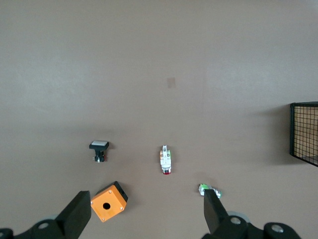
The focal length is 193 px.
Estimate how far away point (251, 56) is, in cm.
54.6
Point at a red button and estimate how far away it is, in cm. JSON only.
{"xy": [167, 173], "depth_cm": 56.5}
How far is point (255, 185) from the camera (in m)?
0.59
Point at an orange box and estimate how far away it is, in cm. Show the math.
Position in the image: (109, 201)
Edge pixels: (101, 190), (117, 214)
Size in pixels = √((117 − 101)² + (214 − 190)²) = 29 px
Real size ≈ 7.9 cm
Distance = focal length × real size ÷ size in pixels = 193 × 7.9 ÷ 29 = 52.6 cm
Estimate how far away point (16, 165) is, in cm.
60.0
